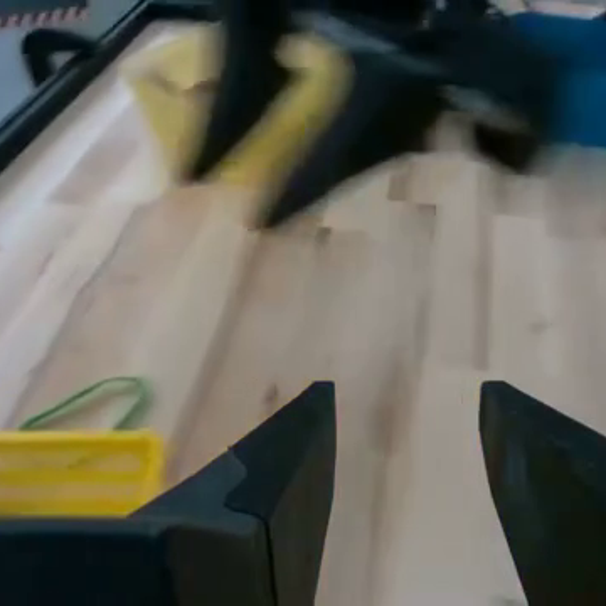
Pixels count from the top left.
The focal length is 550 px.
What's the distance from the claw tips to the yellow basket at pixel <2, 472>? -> 22.9 cm
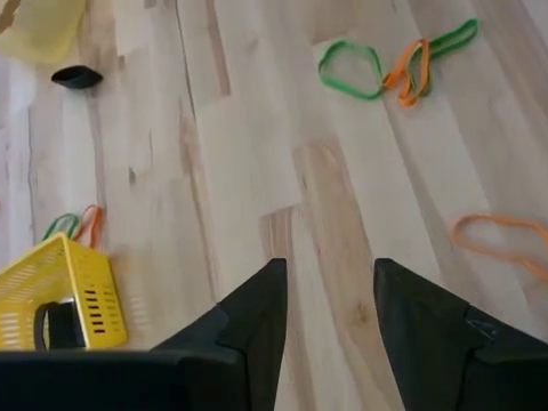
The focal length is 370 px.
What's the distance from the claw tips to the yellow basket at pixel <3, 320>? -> 41.8 cm
